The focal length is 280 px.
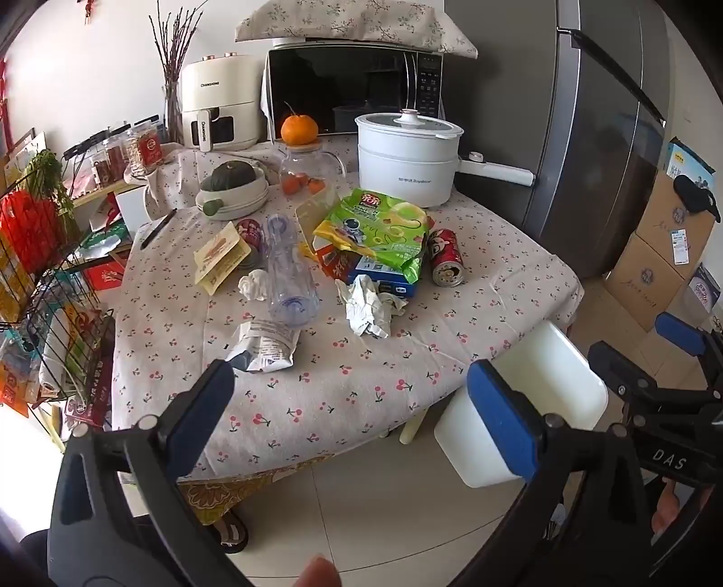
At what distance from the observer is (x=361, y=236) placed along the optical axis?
0.386 metres

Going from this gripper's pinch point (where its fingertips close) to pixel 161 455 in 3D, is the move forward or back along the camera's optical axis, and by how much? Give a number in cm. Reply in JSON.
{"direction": "back", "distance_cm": 7.6}

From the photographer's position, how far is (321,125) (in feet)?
2.073

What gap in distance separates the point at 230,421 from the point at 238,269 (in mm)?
274

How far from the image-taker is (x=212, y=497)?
22.2cm

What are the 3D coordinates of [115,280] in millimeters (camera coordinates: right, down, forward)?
(-903, -15, 786)

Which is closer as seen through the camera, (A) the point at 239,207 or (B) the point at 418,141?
(B) the point at 418,141

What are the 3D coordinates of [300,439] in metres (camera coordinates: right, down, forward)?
(-0.049, 0.156, 0.245)

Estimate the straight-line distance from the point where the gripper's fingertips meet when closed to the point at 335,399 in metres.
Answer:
0.163

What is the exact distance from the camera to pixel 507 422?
0.073 m

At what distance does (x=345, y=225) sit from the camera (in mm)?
398

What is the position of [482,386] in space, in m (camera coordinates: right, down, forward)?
(0.052, 0.040, 0.095)

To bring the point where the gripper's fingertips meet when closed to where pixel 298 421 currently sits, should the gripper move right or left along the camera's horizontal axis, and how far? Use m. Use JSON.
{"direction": "left", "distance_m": 0.051}

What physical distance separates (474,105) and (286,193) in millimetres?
661

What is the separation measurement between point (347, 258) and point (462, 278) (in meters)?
0.172

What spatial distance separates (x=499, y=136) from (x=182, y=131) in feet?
3.275

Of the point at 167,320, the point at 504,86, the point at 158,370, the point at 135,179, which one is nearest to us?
the point at 158,370

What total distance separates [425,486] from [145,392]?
1.654ft

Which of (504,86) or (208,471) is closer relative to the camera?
(208,471)

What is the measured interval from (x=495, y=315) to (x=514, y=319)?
28mm

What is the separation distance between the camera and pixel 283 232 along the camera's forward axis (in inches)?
17.99

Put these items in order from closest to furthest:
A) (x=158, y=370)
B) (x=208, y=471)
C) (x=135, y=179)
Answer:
(x=208, y=471), (x=158, y=370), (x=135, y=179)

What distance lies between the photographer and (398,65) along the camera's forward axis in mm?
550

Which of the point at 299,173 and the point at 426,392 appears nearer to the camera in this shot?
the point at 426,392

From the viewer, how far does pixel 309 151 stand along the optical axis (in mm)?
572

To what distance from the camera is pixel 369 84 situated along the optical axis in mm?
580

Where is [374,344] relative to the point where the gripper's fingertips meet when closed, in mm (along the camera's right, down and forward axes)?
(30, 37, 196)
